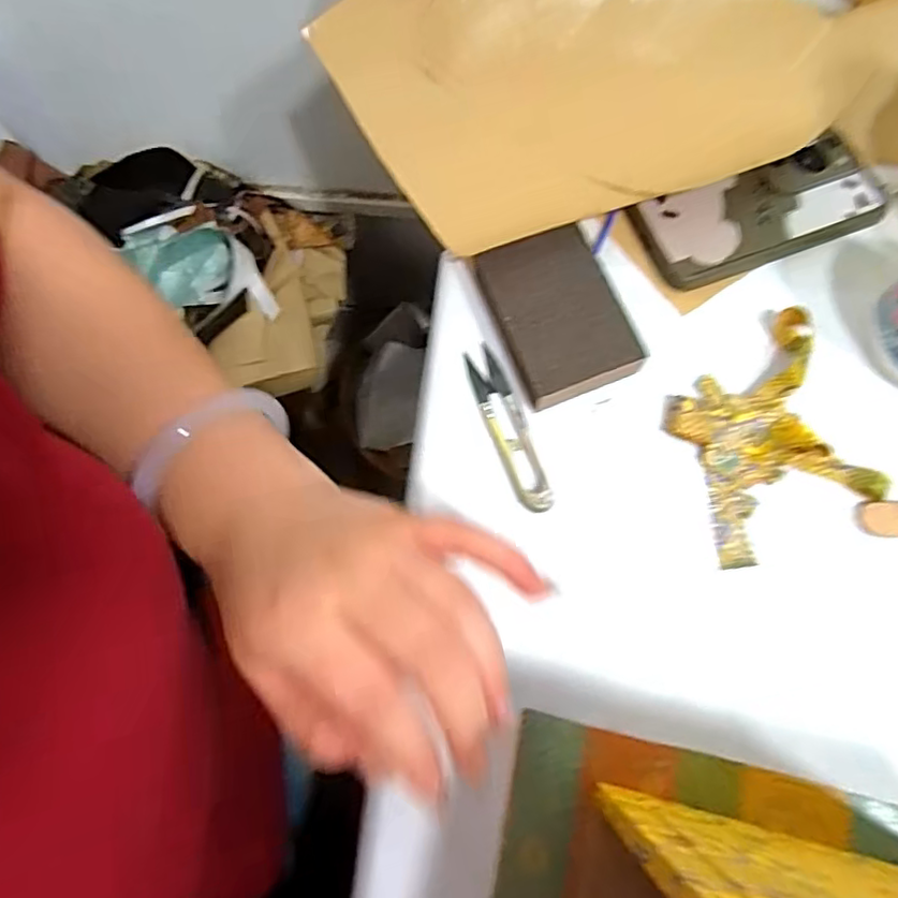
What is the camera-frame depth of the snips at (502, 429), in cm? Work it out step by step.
Edges: (480, 348), (545, 512)
True size across the line of sight ≈ 10.0 cm
Apparent size = √((545 - 480)² + (512 - 348)²) = 176 px
Focal length ≈ 660 px
Distance = focal length · true size / apparent size = 660 · 10.0 / 176 = 37.5 cm
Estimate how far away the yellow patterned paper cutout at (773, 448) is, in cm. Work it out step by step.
Edges: (771, 313), (862, 502)
True size across the line of sight ≈ 11.9 cm
Apparent size = √((862 - 771)² + (502 - 313)²) = 210 px
Distance = focal length · true size / apparent size = 660 · 11.9 / 210 = 37.4 cm
